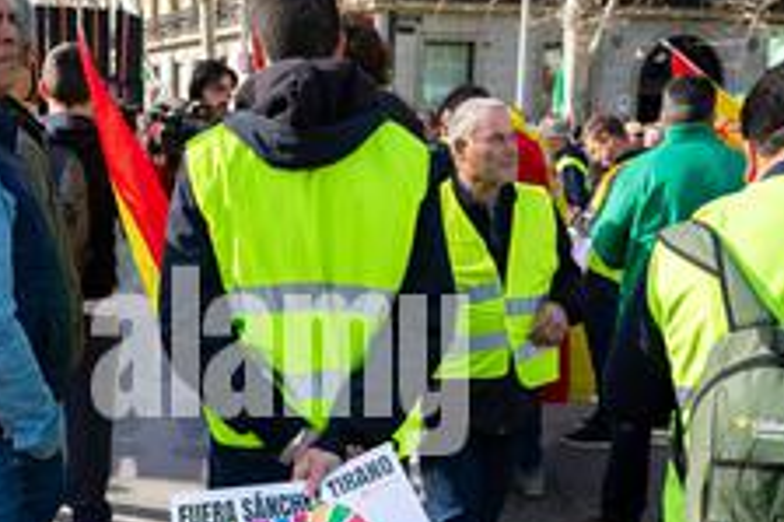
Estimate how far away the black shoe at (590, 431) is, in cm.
737.5
